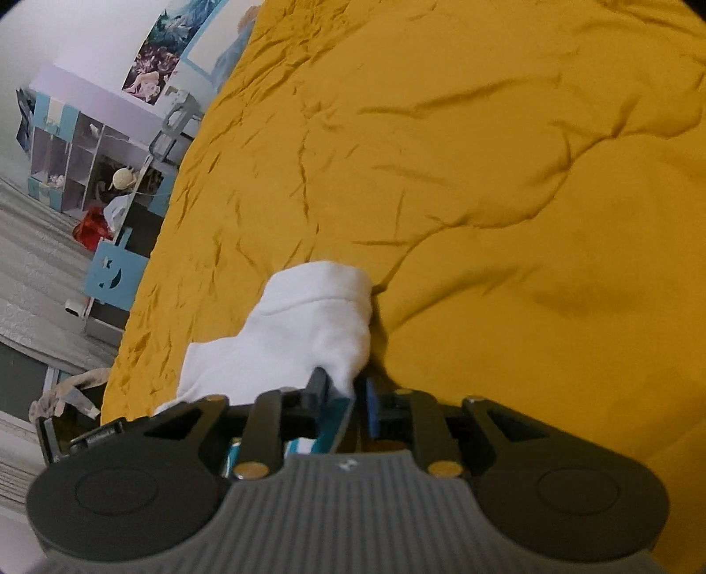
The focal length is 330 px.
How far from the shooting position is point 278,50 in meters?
0.911

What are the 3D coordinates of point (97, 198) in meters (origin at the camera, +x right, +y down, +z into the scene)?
(-2.357, -0.910, 2.311)

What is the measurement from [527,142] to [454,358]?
0.123m

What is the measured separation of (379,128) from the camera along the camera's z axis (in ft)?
0.863

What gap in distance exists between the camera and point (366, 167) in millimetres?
253

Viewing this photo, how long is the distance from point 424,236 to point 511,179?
0.193 ft

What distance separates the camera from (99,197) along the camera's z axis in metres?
2.310

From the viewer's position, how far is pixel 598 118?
117mm

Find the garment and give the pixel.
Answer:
[305,327]

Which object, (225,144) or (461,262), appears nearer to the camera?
(461,262)

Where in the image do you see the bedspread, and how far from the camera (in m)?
(508,177), 0.151 m

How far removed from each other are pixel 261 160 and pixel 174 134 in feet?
4.810

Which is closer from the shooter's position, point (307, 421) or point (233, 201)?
point (307, 421)

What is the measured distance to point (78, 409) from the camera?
64.64 inches

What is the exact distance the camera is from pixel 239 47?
104.8 cm

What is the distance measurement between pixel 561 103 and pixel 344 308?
0.170 meters

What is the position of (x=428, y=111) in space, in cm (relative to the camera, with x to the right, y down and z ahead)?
(6.0, -14.3, 22.2)

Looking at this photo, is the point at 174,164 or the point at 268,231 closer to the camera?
the point at 268,231

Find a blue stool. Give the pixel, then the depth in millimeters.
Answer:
(115, 274), 1705 millimeters

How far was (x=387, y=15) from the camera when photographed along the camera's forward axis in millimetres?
406
